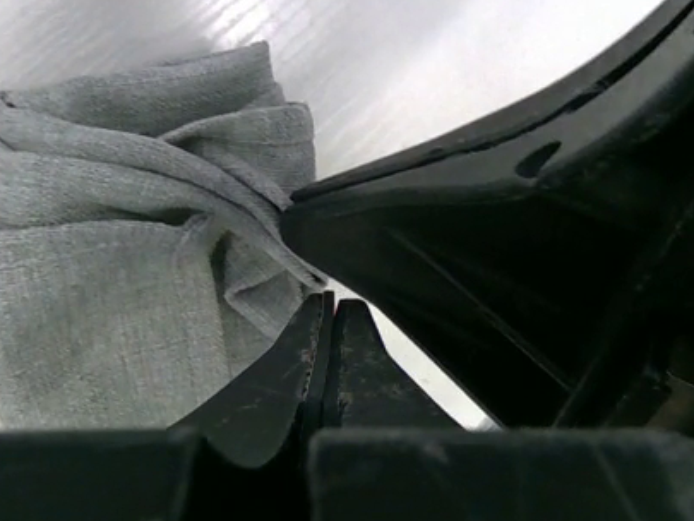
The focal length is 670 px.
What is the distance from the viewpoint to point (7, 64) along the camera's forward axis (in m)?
0.158

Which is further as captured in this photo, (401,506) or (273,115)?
(273,115)

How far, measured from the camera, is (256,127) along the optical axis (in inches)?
6.51

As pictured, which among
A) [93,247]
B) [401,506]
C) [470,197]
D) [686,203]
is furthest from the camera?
[93,247]

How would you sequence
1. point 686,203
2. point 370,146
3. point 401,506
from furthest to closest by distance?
point 370,146, point 686,203, point 401,506

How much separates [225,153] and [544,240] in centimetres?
8.8

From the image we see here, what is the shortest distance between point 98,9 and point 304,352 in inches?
4.43

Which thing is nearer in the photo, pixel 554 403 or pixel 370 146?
pixel 554 403

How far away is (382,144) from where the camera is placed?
0.232 m

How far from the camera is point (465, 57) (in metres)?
0.244

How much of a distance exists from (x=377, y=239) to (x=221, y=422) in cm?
6.6

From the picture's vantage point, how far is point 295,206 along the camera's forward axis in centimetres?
15.5

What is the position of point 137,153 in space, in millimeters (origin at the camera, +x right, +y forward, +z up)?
(-49, 156, 25)

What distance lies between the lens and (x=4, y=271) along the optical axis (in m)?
0.152

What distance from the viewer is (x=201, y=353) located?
189 mm

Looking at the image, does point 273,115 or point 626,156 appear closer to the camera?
point 626,156

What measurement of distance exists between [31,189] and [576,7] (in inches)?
8.84

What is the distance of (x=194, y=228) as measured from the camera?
0.169 m

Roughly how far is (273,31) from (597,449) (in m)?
0.183

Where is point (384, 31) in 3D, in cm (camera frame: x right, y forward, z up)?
(1.3, 21.9, 7.6)

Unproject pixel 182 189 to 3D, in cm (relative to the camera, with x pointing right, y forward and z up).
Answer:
(-4.0, 16.2, 1.7)

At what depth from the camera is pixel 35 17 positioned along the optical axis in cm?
15.8

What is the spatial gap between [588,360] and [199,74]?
115 millimetres
